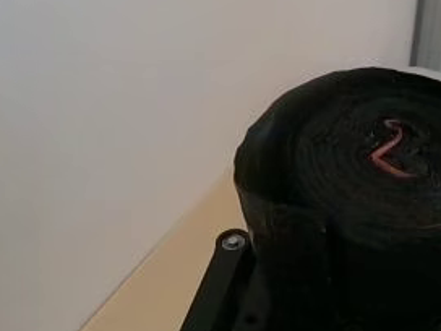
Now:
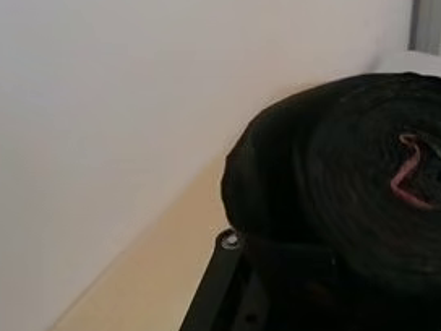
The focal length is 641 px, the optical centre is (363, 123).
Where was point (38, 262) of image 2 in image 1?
[59, 271]
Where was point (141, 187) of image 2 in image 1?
[159, 197]
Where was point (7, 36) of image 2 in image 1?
[41, 40]
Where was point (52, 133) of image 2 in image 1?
[79, 140]
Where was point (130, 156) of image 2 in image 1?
[150, 166]
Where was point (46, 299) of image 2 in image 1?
[65, 310]
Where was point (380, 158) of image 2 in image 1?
moved
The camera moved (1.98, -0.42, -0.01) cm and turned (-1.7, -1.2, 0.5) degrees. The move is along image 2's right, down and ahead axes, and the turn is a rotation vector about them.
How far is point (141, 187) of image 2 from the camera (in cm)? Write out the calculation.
Same point in image 1: (159, 197)
Lens distortion: small
Without the rotation = (159, 197) rotated by (1.7, 1.2, -0.5) degrees = (175, 179)
Shift in x = 175 - 141 = 34 px
Pixels from centre = 175 - 363 = -188 px
Depth = (focal length · move right - pixels from centre · move ahead) / shift = (641 · 1.98 - (-188) · (-0.01)) / 34 = (1269.18 - 1.88) / 34 = 1267.3 / 34 = 37.3 cm
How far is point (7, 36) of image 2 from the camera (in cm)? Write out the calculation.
Same point in image 1: (41, 40)
Lens distortion: small
Without the rotation = (41, 40) rotated by (1.7, 1.2, -0.5) degrees = (56, 24)
Shift in x = 56 - 7 = 49 px
Pixels from centre = 56 - 363 = -307 px
Depth = (focal length · move right - pixels from centre · move ahead) / shift = (641 · 1.98 - (-307) · (-0.01)) / 49 = (1269.18 - 3.07) / 49 = 1266.11 / 49 = 25.8 cm
